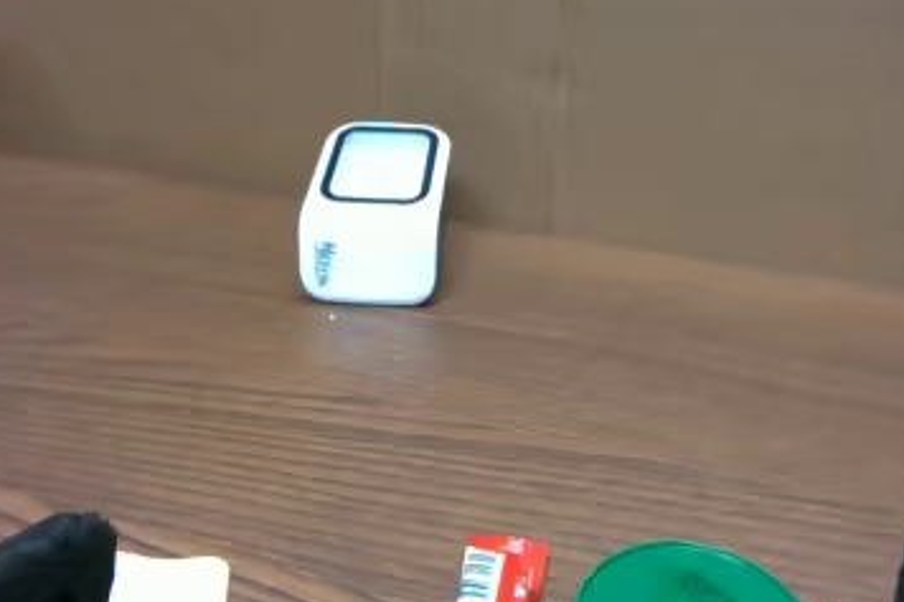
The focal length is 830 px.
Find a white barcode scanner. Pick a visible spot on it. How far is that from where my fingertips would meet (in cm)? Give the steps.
Where the fingertips would meet: pixel (506, 561), depth: about 9.5 cm
White barcode scanner: pixel (372, 209), depth: about 52.9 cm
Forward = object depth - fingertip depth = 52.9 - 9.5 = 43.4 cm
Right of the fingertips: about -8.7 cm
Down from the fingertips: about -6.6 cm
Total distance = sqrt(forward^2 + right^2 + down^2) = sqrt(43.4^2 + (-8.7)^2 + (-6.6)^2) = 44.8 cm
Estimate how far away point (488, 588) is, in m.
0.32
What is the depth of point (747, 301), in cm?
56.8
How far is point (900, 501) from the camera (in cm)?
38.2
